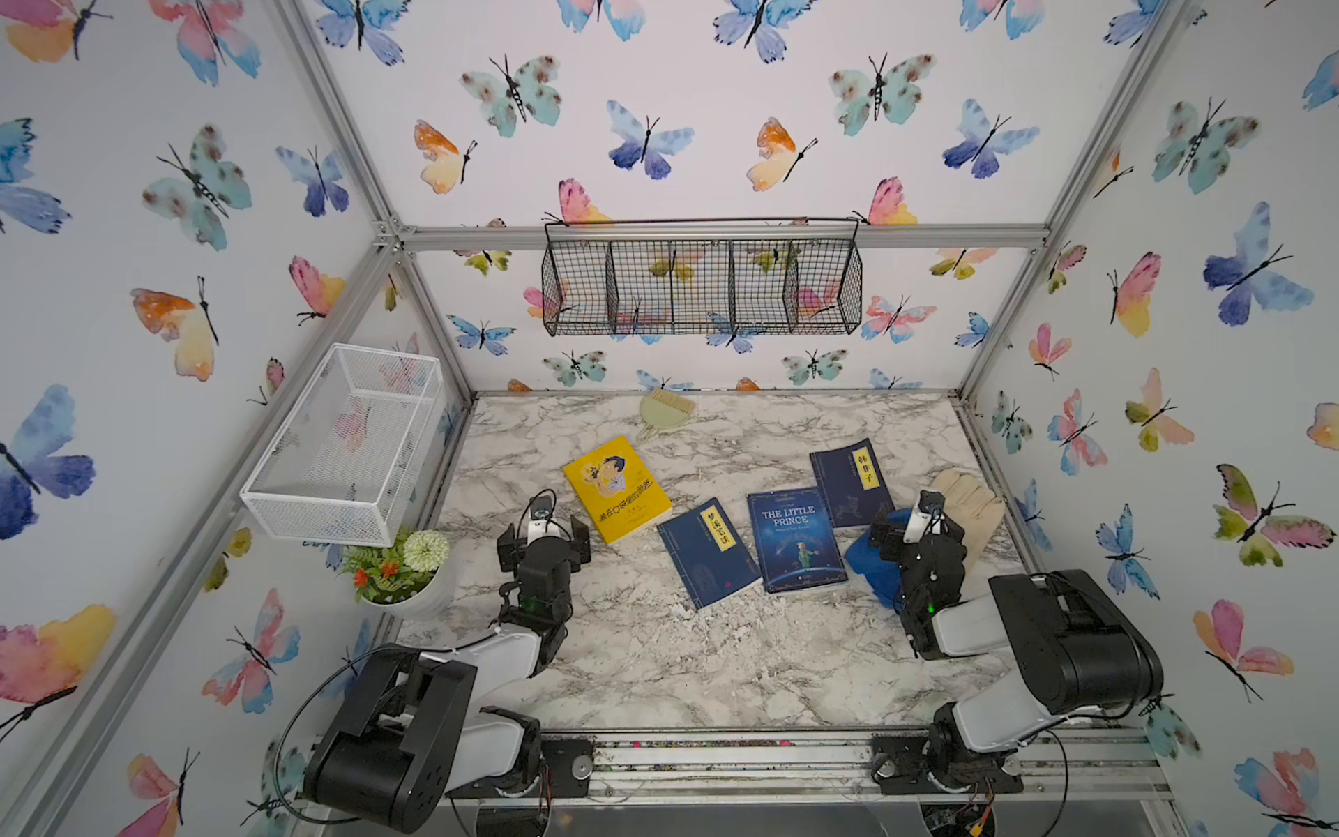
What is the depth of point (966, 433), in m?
1.19
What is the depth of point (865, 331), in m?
1.15
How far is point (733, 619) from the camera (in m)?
0.90
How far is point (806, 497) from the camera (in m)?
1.04
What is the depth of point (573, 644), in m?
0.87
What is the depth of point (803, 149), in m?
0.86
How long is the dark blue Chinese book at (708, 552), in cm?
18.7
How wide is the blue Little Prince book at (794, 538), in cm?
14.6
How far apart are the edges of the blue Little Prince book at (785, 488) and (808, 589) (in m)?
0.20
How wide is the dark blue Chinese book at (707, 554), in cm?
12.5
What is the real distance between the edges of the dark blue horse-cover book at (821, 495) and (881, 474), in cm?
12.7
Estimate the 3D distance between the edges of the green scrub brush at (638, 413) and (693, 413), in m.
0.13
